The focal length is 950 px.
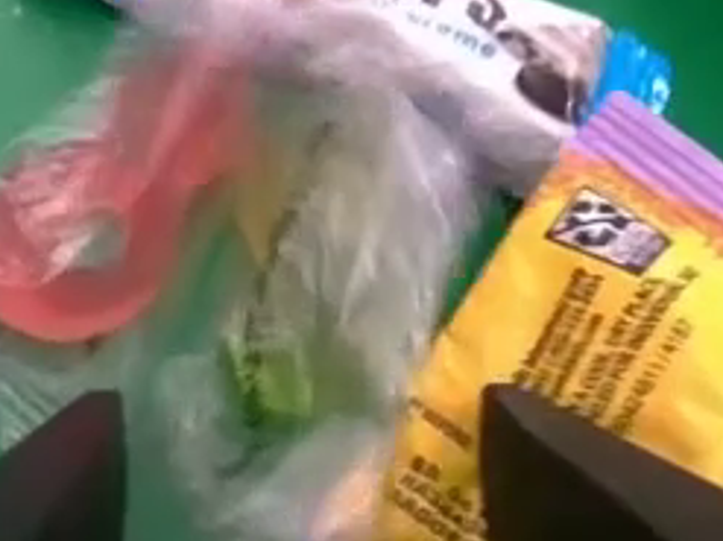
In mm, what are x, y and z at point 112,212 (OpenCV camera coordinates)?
(-31, -7, 116)

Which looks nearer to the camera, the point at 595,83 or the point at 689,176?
the point at 689,176

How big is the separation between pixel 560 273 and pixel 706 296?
0.015 metres

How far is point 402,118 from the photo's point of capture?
127 mm

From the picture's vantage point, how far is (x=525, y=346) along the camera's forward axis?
109 millimetres

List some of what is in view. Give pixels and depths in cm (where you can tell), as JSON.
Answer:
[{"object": "clear-wrapped candy", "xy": [153, 235]}, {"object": "yellow packet", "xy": [648, 390], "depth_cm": 10.7}]

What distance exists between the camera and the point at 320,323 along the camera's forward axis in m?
0.111

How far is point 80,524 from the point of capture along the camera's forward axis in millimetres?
82

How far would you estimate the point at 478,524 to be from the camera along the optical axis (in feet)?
0.340

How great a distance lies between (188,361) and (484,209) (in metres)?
0.048

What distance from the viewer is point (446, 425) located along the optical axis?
10.7 centimetres

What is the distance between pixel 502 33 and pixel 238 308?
5.7 centimetres

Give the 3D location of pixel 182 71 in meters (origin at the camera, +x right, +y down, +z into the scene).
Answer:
(-0.024, -0.027, 0.127)

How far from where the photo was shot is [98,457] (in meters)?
0.088

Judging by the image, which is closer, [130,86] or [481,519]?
[481,519]

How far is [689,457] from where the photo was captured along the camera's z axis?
104 millimetres

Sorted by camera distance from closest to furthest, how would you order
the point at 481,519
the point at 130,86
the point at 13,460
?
the point at 13,460, the point at 481,519, the point at 130,86
